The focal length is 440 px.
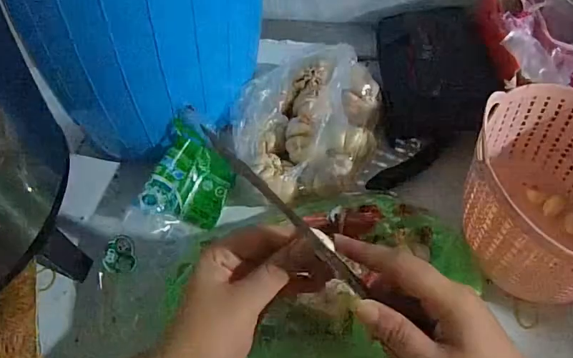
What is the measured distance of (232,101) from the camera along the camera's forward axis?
0.435 metres

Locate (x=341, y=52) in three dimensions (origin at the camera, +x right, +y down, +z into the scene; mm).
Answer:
(54, -134, 449)

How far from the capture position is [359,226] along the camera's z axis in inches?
15.03

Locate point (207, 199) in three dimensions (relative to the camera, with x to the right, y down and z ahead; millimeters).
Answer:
(-74, 17, 408)

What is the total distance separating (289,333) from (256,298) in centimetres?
9.0

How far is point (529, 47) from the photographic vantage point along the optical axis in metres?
0.393

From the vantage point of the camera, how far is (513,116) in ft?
1.190

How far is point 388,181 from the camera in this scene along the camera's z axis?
428mm

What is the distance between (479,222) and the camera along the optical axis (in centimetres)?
32.4

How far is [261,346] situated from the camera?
0.339 m

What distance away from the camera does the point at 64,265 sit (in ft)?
1.297

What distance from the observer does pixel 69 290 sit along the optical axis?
0.386 m

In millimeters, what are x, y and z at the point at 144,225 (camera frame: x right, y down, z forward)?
(-137, 40, 405)
